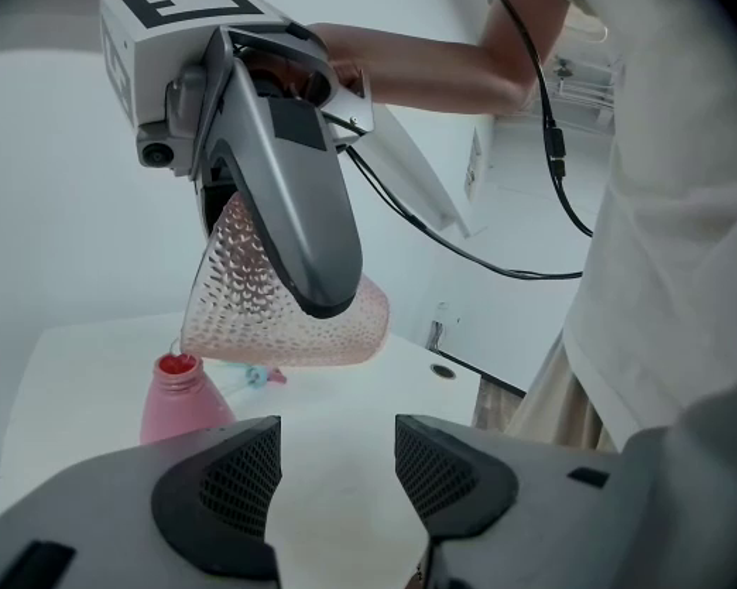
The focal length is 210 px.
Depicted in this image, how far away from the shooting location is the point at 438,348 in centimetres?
263.8

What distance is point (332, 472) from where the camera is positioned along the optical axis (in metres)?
0.187

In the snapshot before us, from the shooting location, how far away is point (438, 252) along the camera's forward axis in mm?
2062

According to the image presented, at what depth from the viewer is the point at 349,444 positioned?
233mm

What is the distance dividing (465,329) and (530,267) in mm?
1040

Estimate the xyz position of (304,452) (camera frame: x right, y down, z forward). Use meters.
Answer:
(-0.071, 0.184, 0.200)

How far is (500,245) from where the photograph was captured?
2307mm

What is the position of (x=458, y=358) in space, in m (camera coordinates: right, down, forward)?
(1.141, 0.782, 2.535)

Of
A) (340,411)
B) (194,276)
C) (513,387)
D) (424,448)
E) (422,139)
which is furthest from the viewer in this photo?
(513,387)

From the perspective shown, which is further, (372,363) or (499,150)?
(499,150)

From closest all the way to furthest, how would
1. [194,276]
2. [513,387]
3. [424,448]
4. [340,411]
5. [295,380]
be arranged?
1. [424,448]
2. [340,411]
3. [295,380]
4. [194,276]
5. [513,387]

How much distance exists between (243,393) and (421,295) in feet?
6.320

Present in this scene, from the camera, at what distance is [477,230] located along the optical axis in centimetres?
241.9

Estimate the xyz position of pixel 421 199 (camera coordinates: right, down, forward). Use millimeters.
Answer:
(378, -667, 1447)

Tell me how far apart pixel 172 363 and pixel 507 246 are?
284.6 centimetres

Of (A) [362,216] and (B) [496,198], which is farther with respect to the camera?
(B) [496,198]

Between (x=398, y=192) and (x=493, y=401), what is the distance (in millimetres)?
2225

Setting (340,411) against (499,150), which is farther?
(499,150)

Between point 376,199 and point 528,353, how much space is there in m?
2.418

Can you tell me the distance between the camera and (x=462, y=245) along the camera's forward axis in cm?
249.5

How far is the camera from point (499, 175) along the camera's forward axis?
7.518 ft

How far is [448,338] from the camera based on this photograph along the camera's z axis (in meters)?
2.582

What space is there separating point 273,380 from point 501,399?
2.648 metres
